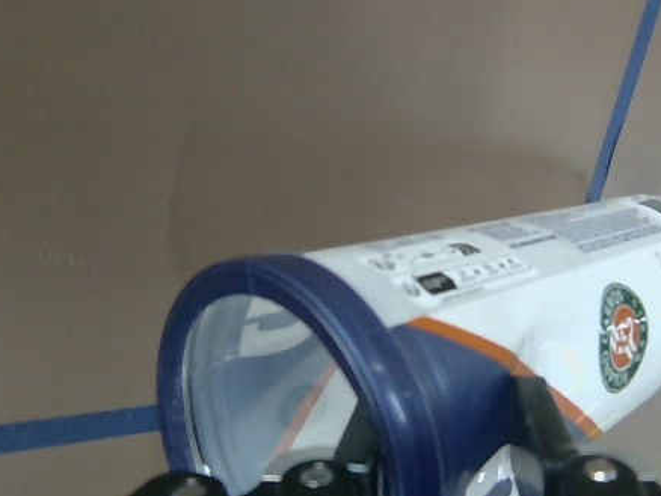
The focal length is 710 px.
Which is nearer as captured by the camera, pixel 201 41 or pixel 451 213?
pixel 201 41

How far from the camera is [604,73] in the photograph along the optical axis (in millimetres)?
257

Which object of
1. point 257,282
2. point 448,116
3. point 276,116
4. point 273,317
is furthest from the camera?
point 448,116

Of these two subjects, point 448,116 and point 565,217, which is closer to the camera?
point 565,217

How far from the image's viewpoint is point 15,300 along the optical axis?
18.3 cm

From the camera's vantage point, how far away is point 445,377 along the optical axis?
0.136m

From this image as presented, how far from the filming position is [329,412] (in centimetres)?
19.0

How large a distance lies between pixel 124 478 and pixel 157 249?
74 millimetres

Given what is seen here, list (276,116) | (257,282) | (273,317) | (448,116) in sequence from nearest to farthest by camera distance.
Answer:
(257,282), (273,317), (276,116), (448,116)

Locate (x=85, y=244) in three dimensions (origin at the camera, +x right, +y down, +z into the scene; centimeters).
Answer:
(-6.2, -0.1, 18.6)

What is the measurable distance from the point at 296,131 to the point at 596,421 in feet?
0.372

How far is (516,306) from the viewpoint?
15.9cm

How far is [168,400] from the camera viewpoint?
7.07 inches

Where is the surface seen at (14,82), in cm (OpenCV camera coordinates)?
(-7.0, -3.7, 16.4)

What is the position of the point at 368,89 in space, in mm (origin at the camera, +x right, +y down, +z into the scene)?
(11, -47, 209)

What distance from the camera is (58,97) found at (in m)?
0.169

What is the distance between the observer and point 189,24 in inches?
6.99

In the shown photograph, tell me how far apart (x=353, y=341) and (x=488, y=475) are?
4.3cm

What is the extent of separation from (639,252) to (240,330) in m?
0.117

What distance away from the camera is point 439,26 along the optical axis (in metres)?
0.213

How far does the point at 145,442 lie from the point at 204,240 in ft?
0.214

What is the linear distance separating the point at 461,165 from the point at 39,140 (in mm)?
130
